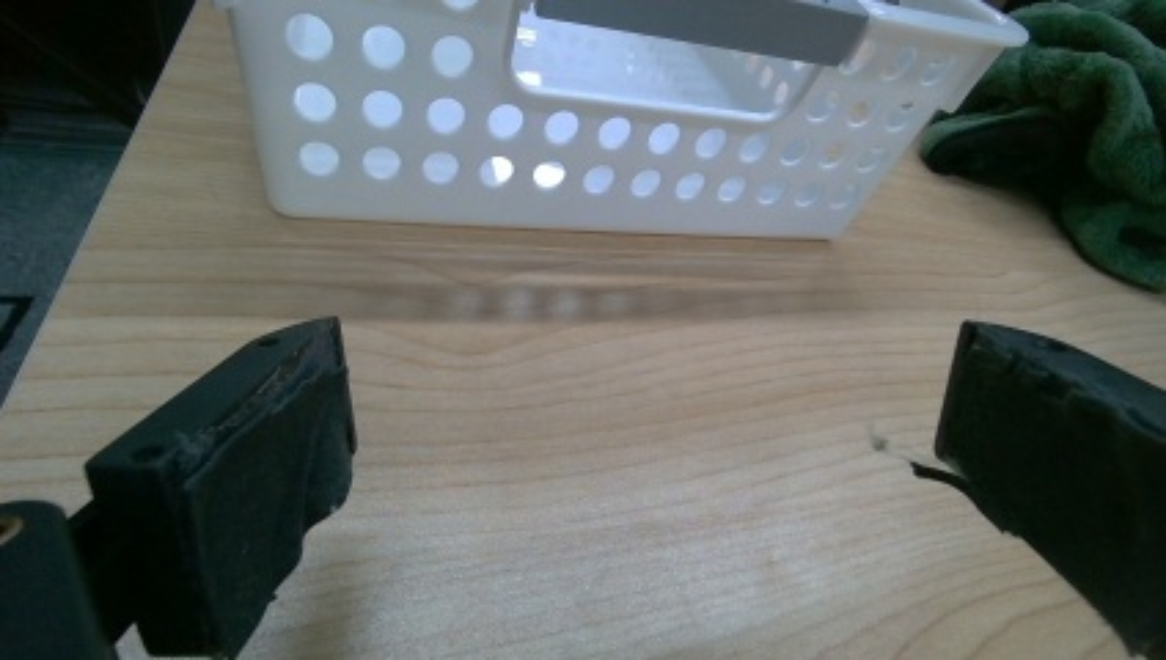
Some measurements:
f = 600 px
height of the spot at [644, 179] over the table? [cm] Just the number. 2.3
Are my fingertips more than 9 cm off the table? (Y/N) N
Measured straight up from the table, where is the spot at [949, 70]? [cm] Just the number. 7.0
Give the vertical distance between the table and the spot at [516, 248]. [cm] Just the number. 0.0
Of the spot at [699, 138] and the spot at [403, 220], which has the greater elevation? spot at [699, 138]
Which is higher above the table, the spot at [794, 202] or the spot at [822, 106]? spot at [822, 106]
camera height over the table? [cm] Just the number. 11.5
